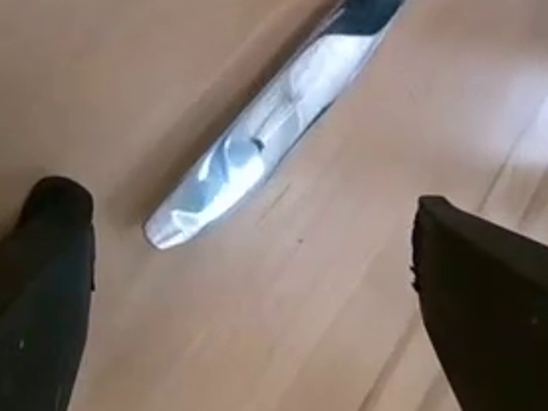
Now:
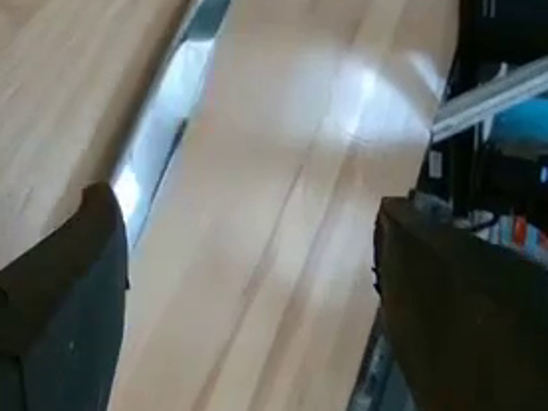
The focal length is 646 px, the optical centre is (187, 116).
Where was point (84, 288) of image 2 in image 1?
on the gripper
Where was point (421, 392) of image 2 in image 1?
on the gripper
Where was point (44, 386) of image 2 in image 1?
on the gripper
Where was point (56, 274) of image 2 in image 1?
on the gripper
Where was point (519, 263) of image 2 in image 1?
on the gripper
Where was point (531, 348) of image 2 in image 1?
on the gripper
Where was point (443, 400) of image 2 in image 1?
on the gripper
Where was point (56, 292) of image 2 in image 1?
on the gripper
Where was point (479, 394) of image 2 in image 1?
on the gripper
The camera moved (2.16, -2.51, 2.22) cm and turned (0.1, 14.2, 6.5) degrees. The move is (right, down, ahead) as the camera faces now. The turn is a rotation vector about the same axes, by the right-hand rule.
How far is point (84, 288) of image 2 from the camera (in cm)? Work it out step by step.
In image 1: it moves with the camera, so can't triangulate
Estimated depth: about 7.6 cm
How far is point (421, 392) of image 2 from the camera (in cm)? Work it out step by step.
In image 1: it moves with the camera, so can't triangulate
Estimated depth: about 8.7 cm
